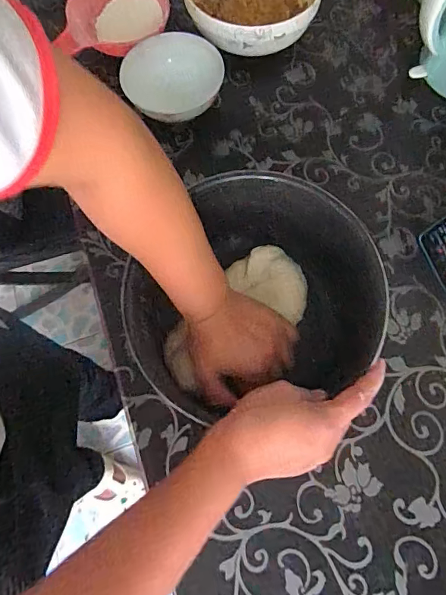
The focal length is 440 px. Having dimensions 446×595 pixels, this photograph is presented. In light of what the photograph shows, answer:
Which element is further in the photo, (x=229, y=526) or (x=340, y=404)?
(x=229, y=526)

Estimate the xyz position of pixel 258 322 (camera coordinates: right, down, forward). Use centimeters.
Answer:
(3.7, 1.5, 44.3)

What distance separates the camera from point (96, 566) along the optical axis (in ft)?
0.980

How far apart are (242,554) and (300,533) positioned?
0.203 feet

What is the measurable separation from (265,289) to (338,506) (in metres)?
0.235

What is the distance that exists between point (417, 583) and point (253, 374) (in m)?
0.271

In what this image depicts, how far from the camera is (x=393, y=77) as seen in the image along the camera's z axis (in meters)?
0.631

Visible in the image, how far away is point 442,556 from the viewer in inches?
19.59

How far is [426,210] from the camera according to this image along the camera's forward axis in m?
0.573

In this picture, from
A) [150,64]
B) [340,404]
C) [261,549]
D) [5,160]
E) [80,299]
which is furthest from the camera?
[80,299]

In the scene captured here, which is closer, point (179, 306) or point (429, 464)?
point (179, 306)

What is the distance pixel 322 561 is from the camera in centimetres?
50.0

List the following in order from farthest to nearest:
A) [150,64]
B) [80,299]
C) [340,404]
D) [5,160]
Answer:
[80,299]
[150,64]
[340,404]
[5,160]

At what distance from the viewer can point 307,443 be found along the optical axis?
13.93 inches

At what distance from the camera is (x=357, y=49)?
0.651 metres

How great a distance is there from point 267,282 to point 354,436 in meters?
0.193

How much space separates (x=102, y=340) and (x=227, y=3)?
3.342ft

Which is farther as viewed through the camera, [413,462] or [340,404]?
[413,462]

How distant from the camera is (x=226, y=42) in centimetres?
57.2

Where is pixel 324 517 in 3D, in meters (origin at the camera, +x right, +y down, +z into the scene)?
(0.107, 0.212, 0.505)

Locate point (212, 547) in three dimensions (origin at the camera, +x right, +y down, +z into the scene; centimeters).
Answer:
(-0.8, 23.7, 50.6)

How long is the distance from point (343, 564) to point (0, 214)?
2.621ft

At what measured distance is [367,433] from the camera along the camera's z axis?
0.517m
